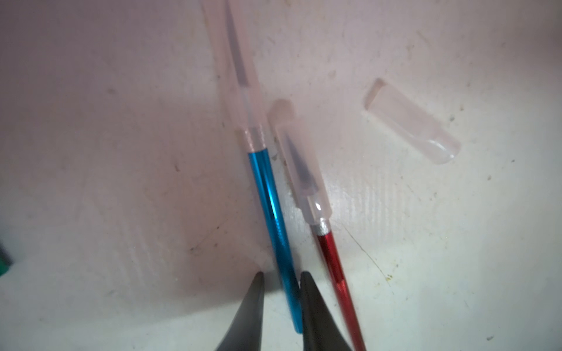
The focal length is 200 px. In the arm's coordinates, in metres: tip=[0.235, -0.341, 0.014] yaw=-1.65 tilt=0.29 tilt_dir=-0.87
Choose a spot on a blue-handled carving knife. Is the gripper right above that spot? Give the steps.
Blue-handled carving knife: at (270, 207)
Where the gripper would land: (282, 283)
Gap right in the picture ≈ -0.005 m
Gap up in the picture ≈ 0.039 m
Picture right, in the arm's axes = (cos(yaw), sin(yaw)) = (cos(-1.65), sin(-1.65)) = (-0.079, -0.997)
Picture up, in the arm's axes = (-sin(yaw), cos(yaw)) = (0.997, -0.079)
Move = gap right · picture right + gap up · picture up = -0.005 · (-0.079, -0.997) + 0.039 · (0.997, -0.079) = (0.039, 0.002) m
Target = tip + move = (0.235, -0.341) + (0.039, 0.002) = (0.274, -0.339) m
Distance to move = √(0.039² + 0.002²) = 0.039 m
Lined up (within 0.02 m)? 0.039 ≥ 0.02, so no
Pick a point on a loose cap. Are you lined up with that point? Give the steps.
Loose cap: at (409, 121)
Where the gripper would land: (282, 283)
Gap right in the picture ≈ 0.058 m
Gap up in the picture ≈ 0.071 m
Picture right, in the arm's axes = (cos(yaw), sin(yaw)) = (cos(-1.65), sin(-1.65)) = (-0.079, -0.997)
Picture up, in the arm's axes = (-sin(yaw), cos(yaw)) = (0.997, -0.079)
Move = gap right · picture right + gap up · picture up = 0.058 · (-0.079, -0.997) + 0.071 · (0.997, -0.079) = (0.066, -0.063) m
Target = tip + move = (0.235, -0.341) + (0.066, -0.063) = (0.301, -0.404) m
Distance to move = √(0.066² + (-0.063)²) = 0.091 m
Lined up (within 0.02 m)? 0.091 ≥ 0.02, so no
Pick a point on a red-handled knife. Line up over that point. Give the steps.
Red-handled knife: at (335, 267)
Where the gripper would land: (282, 283)
Gap right in the picture ≈ 0.027 m
Gap up in the picture ≈ 0.005 m
Picture right, in the arm's axes = (cos(yaw), sin(yaw)) = (cos(-1.65), sin(-1.65)) = (-0.079, -0.997)
Picture up, in the arm's axes = (-sin(yaw), cos(yaw)) = (0.997, -0.079)
Move = gap right · picture right + gap up · picture up = 0.027 · (-0.079, -0.997) + 0.005 · (0.997, -0.079) = (0.003, -0.027) m
Target = tip + move = (0.235, -0.341) + (0.003, -0.027) = (0.238, -0.368) m
Distance to move = √(0.003² + (-0.027)²) = 0.027 m
Already lined up (within 0.02 m)? 0.027 ≥ 0.02, so no
